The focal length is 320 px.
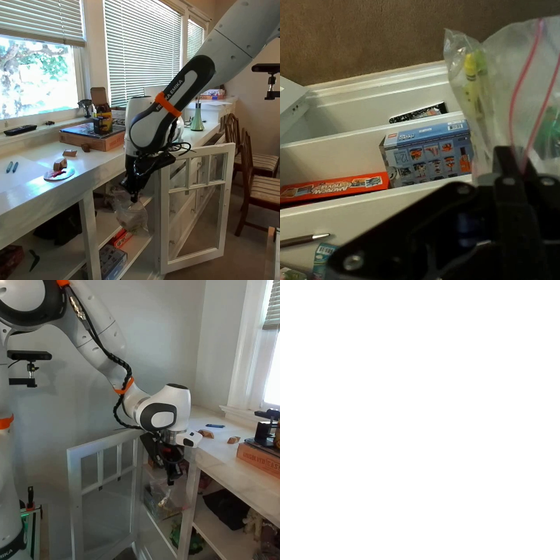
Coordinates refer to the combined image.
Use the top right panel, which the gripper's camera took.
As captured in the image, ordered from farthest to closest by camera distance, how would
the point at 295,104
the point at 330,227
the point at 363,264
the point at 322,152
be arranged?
the point at 295,104 > the point at 322,152 > the point at 330,227 > the point at 363,264

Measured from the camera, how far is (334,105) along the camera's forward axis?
3.521 ft

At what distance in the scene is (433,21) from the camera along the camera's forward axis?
42.23 inches

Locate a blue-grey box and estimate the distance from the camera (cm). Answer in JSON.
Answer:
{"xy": [428, 155], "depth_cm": 72.7}

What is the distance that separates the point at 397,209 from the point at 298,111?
23.93 inches

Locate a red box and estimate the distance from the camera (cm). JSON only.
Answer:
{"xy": [333, 189], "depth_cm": 78.5}

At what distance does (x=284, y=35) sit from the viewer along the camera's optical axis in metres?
1.100

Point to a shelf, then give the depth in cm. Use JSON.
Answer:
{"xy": [317, 161], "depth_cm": 81.3}

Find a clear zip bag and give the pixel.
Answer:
(530, 83)

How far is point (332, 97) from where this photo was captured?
107.4 cm

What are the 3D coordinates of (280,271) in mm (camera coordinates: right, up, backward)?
(-217, -206, -536)

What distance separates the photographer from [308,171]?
826 mm

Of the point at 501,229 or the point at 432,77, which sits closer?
the point at 501,229

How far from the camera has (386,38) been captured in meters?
1.097

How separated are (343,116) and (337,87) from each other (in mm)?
98

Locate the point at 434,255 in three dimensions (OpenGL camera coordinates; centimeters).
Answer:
(0.5, -4.0, -11.2)

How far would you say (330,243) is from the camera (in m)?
0.537

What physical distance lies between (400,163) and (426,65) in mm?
493

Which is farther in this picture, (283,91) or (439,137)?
(283,91)

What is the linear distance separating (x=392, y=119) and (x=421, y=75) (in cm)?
17.1

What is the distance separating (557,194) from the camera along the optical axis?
116 mm
